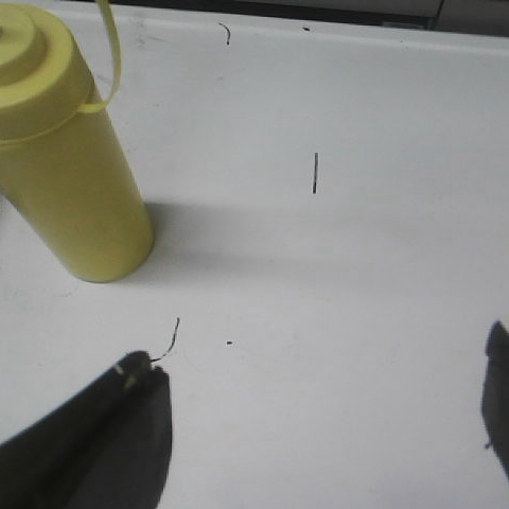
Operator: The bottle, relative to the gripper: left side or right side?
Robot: left
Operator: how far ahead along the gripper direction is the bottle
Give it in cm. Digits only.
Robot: 13.2
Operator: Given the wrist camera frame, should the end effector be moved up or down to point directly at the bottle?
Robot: up
